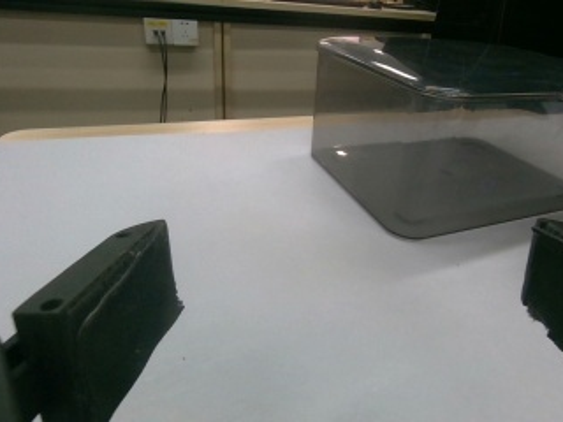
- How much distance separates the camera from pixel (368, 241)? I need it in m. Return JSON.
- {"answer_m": 0.253}
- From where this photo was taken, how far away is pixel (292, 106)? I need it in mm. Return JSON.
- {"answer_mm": 1637}
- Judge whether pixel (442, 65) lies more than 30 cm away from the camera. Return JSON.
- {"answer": false}
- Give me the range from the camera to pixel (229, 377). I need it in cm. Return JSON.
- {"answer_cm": 16.5}
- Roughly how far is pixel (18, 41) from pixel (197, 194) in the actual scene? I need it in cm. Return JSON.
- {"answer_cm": 123.7}
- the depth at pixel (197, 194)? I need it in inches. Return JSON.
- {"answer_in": 11.6}
